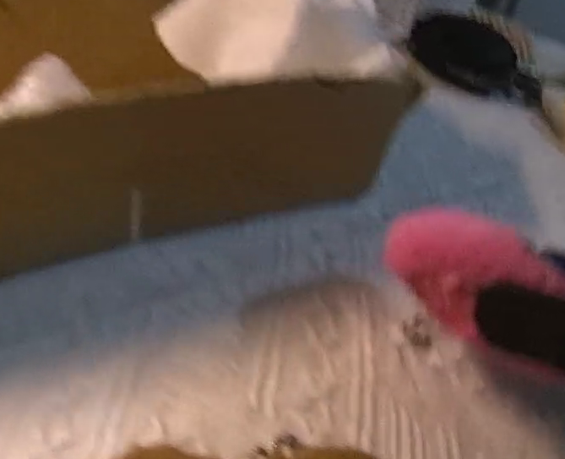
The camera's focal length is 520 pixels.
[INFO] estimated depth of the spot at 35,79: 0.184 m.
[INFO] true distance the spot at 152,417 to the spot at 234,278: 0.062 m.
[INFO] measured depth of the spot at 126,369: 0.147 m.
[INFO] the spot at 2,352 camera depth: 0.141 m.
[INFO] the spot at 281,457 → the spot at 126,369 length: 0.060 m.
[INFO] est. distance the spot at 35,79 to the spot at 37,372: 0.116 m.
[INFO] closer to camera (the spot at 37,372 vs the spot at 234,278): The spot at 37,372.
[INFO] the spot at 281,457 camera depth: 0.112 m.
